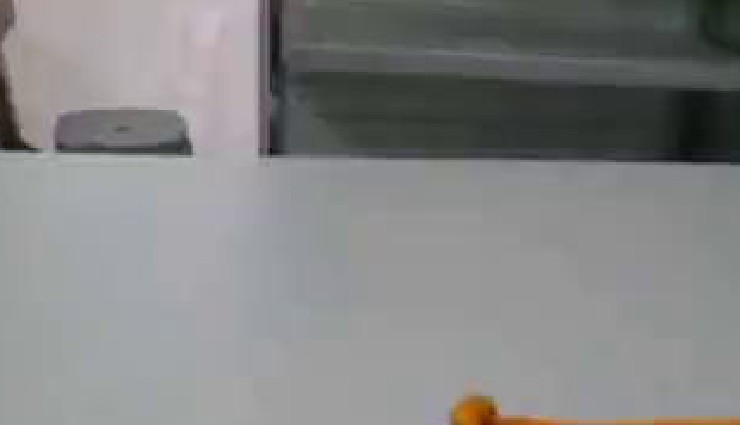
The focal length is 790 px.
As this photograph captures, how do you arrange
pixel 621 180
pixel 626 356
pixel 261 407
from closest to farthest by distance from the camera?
pixel 261 407, pixel 626 356, pixel 621 180

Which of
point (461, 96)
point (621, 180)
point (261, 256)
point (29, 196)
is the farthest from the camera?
point (461, 96)

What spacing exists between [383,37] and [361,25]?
9.6 centimetres

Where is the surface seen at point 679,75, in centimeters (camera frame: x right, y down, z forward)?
(54.0, -23.9, 134.7)

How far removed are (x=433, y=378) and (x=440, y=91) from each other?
1.365 m

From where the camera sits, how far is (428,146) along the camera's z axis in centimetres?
169.9

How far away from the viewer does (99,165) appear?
21.67 inches

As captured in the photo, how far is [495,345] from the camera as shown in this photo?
367mm

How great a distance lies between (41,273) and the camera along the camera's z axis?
0.408 meters

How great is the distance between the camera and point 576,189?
0.571 meters

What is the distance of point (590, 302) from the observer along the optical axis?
0.413 meters

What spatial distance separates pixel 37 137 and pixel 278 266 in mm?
1566

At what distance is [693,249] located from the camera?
48.3cm

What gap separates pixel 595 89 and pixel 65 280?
146.7 cm

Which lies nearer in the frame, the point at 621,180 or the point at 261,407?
the point at 261,407

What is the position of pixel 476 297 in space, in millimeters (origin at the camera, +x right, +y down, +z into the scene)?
(57, 45, 412)

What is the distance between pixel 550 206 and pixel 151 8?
1409mm

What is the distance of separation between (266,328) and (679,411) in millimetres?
189

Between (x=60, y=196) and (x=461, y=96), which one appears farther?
(x=461, y=96)

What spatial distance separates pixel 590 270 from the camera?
0.446 metres

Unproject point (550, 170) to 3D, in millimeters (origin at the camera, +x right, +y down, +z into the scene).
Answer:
(141, -32, 607)

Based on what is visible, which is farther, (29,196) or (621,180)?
(621,180)

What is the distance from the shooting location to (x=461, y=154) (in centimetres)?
170.8
